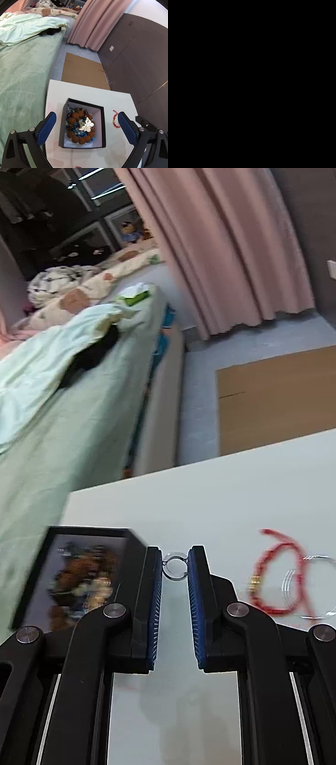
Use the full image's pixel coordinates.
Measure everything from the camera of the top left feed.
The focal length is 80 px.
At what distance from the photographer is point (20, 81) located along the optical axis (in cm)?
20.0

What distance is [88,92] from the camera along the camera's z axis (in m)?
0.299

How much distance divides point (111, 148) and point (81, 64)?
1.127 m

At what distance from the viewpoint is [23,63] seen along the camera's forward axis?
247mm

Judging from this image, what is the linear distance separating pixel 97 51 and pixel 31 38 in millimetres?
1555

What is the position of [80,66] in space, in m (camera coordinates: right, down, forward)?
(-0.045, -0.251, 1.139)

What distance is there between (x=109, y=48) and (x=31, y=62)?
1.354m

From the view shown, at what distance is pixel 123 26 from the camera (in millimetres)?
994

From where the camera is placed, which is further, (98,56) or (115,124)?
(98,56)

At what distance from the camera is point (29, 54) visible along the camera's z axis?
28.8 centimetres

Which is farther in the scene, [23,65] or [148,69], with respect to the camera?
[148,69]

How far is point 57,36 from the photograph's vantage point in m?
0.527

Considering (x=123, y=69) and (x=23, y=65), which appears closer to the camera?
(x=23, y=65)

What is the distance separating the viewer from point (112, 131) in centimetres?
23.3

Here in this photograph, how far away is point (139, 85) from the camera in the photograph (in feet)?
2.246

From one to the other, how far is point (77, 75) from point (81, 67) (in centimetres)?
19.2

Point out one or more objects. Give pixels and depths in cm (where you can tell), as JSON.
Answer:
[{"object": "red string bracelet", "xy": [115, 121]}, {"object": "black box", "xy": [102, 124], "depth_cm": 18.2}, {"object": "white table", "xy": [86, 93], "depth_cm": 29.3}, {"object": "dark wall", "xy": [144, 58], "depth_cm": 65.7}, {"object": "brown bead bracelet", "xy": [75, 118]}]

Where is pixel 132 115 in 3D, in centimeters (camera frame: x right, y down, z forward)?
(24.0, 15.4, 32.1)
